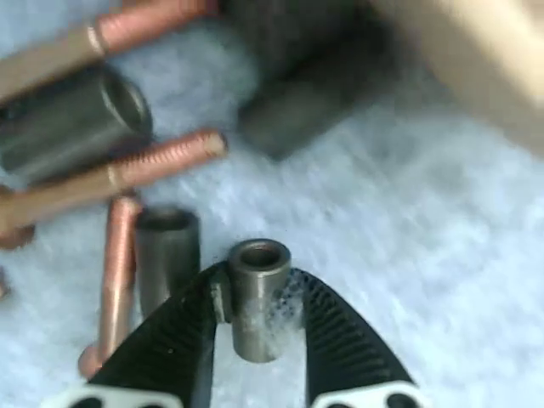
The distance from the camera to the upright dark sleeve seen at 257,318 is 0.11 m.
The estimated distance from the upright dark sleeve seen at 257,318 to the spot at 220,333 is 0.04 m.
From where the picture was taken, the spot at 139,375 is about 0.08 m away.
In camera coordinates, the spot at 34,66 has a depth of 0.09 m.
